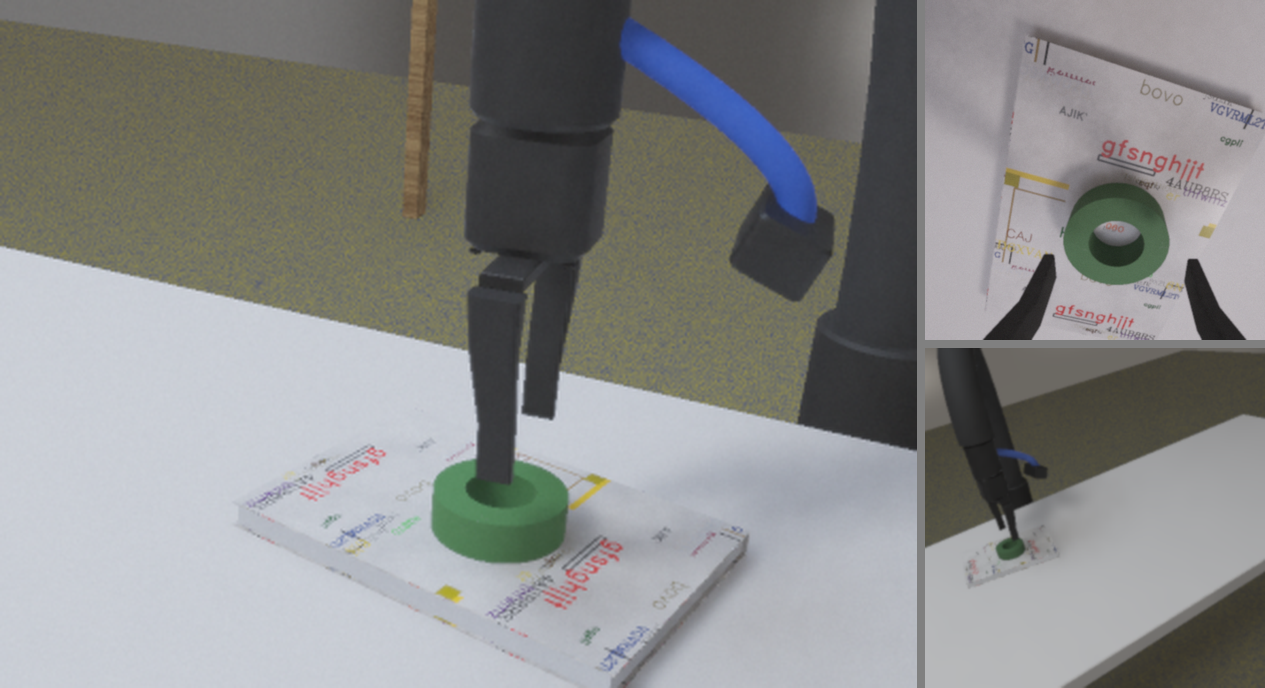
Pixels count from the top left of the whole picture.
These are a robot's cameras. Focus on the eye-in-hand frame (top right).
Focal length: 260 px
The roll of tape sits 0.161 metres from the camera.
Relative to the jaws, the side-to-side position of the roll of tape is 0.007 metres to the left.
